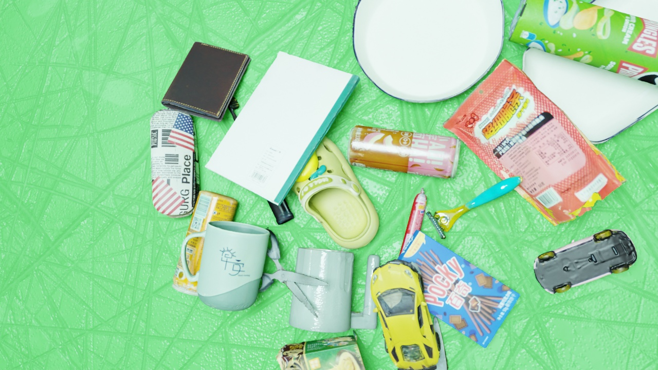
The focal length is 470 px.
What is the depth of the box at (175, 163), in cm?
69.4
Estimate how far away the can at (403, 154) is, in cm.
64.8
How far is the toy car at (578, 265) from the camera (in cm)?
60.8
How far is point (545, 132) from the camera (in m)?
0.57
